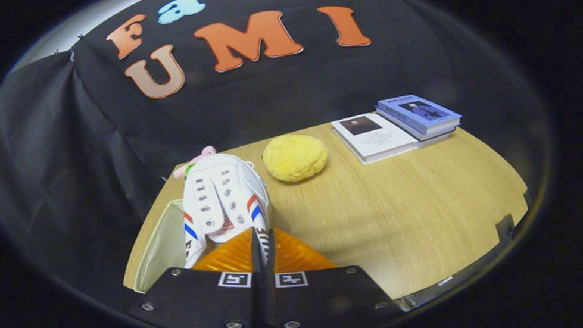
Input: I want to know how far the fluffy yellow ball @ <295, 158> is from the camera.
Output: Close to 451 millimetres.
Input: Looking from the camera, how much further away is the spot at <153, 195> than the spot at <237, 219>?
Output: It's 743 millimetres deeper.
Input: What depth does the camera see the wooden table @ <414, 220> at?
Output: Close to 309 millimetres.
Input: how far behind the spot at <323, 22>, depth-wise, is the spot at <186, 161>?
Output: About 306 millimetres.
